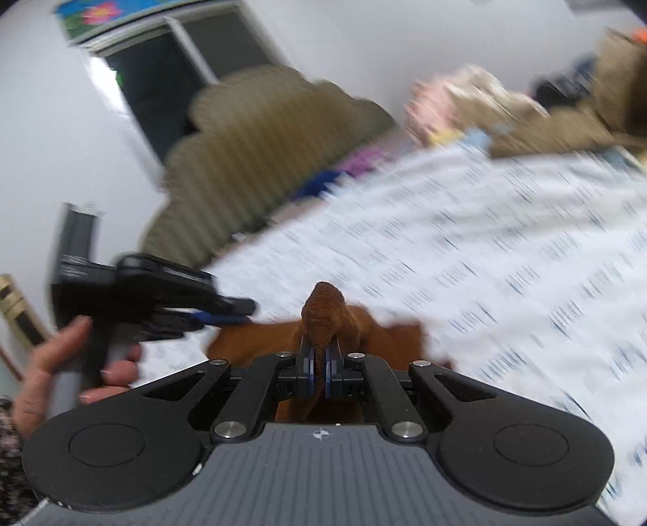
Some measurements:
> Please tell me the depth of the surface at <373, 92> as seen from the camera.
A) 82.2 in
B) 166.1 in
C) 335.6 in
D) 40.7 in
A
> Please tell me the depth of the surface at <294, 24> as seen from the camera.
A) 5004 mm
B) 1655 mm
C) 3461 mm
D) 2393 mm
B
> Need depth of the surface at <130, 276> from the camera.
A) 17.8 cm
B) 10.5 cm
A
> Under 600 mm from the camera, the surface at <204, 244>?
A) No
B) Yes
A
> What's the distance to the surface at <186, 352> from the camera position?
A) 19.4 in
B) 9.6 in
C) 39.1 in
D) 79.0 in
A
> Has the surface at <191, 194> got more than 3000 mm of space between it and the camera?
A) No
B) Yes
A
